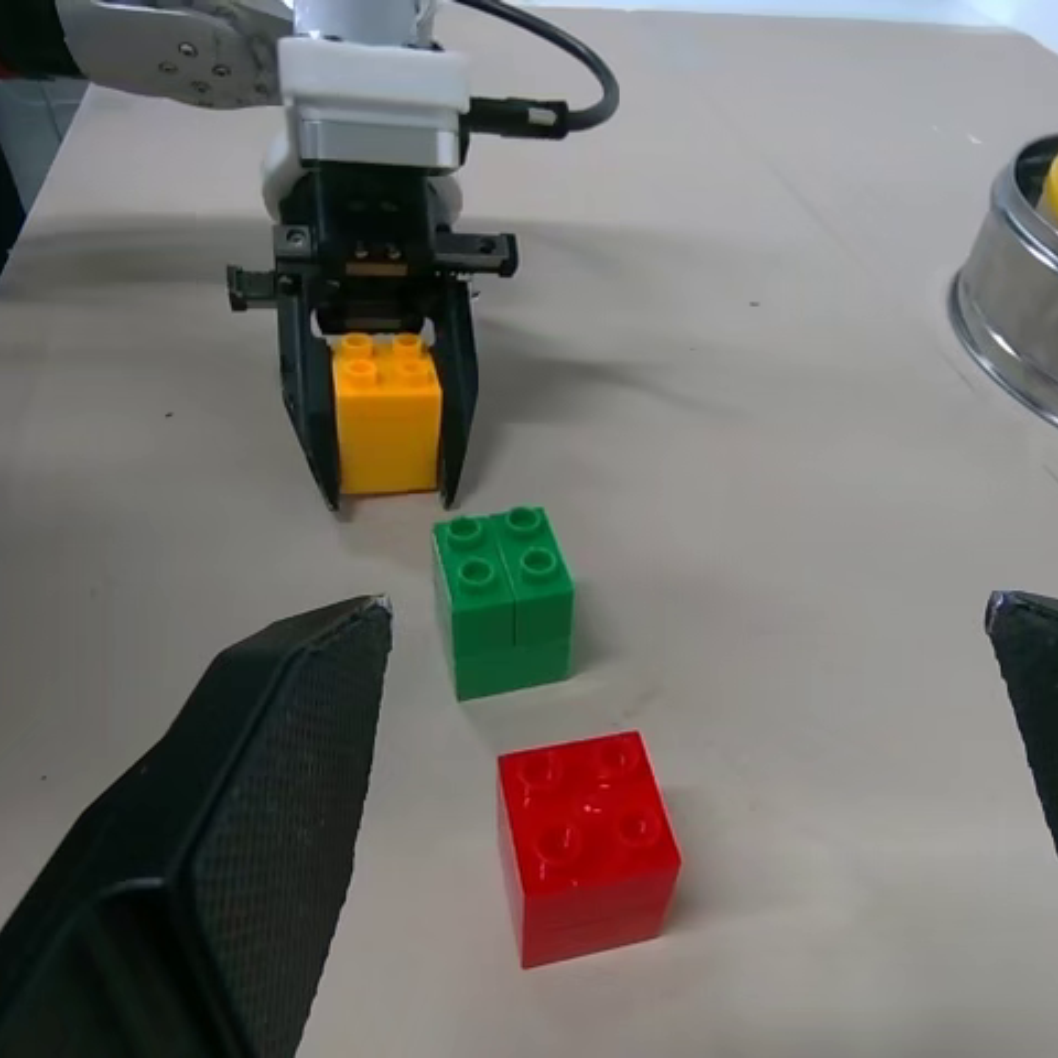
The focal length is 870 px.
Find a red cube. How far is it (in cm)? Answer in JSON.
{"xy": [587, 843], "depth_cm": 16.5}
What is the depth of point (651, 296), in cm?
37.8
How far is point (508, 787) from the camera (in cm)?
17.1
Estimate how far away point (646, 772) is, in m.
0.176
